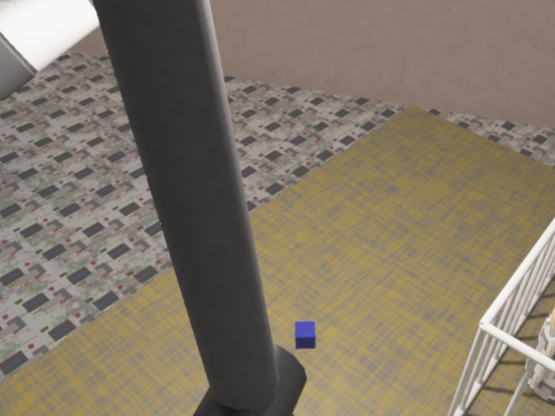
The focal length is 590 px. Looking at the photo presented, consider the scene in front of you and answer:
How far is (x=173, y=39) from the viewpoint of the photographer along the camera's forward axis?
1.093ft

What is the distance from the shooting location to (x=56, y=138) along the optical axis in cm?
274.5

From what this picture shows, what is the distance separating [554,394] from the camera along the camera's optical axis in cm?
71.1

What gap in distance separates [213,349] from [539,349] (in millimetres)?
422

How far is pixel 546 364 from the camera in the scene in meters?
0.516

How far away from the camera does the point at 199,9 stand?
0.338m

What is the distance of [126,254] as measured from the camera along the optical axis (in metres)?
2.200

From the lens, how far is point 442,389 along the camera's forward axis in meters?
0.743

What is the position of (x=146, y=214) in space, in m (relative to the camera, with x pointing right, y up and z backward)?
(-0.518, -0.024, -2.362)

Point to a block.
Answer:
(305, 335)

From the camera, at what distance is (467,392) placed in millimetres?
685

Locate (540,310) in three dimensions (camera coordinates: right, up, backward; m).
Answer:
(0.373, -0.146, -0.833)
